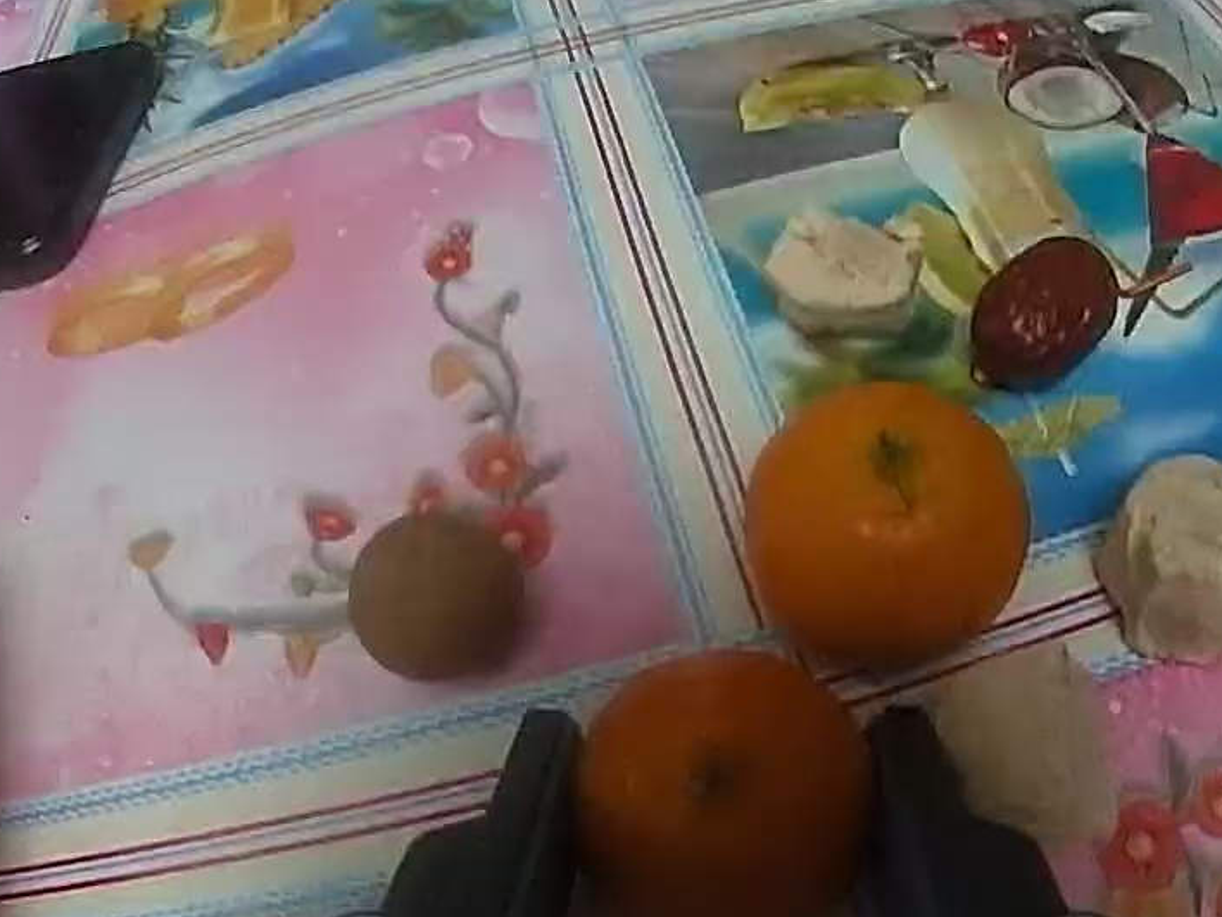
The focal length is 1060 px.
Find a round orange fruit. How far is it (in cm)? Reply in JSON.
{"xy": [882, 503], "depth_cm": 11.7}
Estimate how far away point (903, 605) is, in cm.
11.8
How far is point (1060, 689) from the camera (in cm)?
12.9
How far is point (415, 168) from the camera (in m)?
0.20
